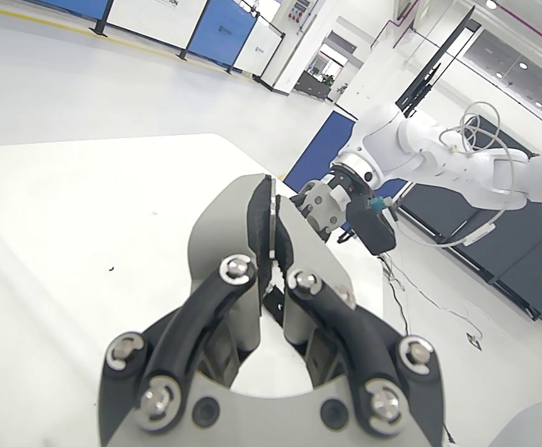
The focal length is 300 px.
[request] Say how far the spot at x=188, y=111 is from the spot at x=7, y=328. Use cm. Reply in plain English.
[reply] It comes to 278cm.
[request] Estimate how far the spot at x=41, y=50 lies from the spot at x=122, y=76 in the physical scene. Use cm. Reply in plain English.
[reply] The distance is about 60cm.
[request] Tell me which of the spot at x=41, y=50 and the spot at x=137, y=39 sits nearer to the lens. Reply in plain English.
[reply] Looks like the spot at x=41, y=50.
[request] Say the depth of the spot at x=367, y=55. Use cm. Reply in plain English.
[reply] The camera is 723cm from the spot at x=367, y=55.
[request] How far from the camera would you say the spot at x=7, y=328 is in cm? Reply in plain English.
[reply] Approximately 23cm.
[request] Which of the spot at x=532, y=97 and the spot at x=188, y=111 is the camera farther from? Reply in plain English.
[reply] That's the spot at x=532, y=97.
